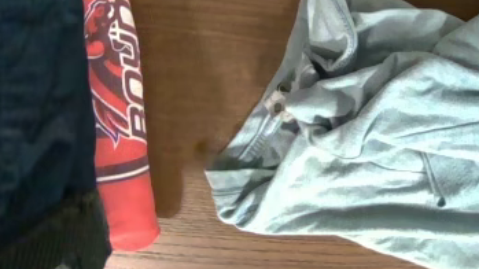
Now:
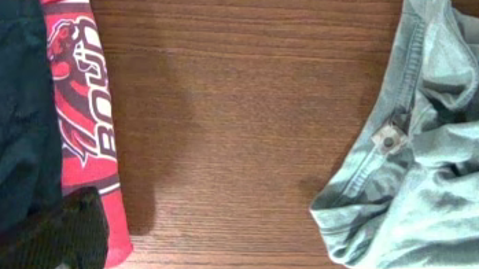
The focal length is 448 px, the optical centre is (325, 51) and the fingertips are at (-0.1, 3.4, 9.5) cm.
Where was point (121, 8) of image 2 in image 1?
out of view
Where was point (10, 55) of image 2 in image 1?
[47, 32]
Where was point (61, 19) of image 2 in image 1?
out of view
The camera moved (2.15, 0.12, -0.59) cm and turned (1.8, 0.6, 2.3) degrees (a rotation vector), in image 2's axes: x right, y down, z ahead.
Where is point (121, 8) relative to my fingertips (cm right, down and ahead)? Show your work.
In image 1: out of view, so can't triangulate
Estimated depth ≈ 30.7 cm
Right of the camera = (x - centre x) * depth / focal length = (121 - 325) * 30.7 / 448 = -14.0 cm
Down from the camera = (y - centre y) * depth / focal length = (8 - 51) * 30.7 / 448 = -2.9 cm
Offset = (right, down, depth) - fingertips = (-14.0, -2.9, 30.7) - (-0.1, 3.4, 9.5) = (-13.9, -6.3, 21.2) cm
Between the fingers? no
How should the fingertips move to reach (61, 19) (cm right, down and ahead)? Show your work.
In image 1: out of view, so can't triangulate
Estimated depth ≈ 27.6 cm
Right of the camera ≈ -16.5 cm
Down from the camera ≈ -2.0 cm
Offset = (right, down, depth) - fingertips = (-16.5, -2.0, 27.6) - (-0.1, 3.4, 9.5) = (-16.4, -5.4, 18.1) cm
Between the fingers? no
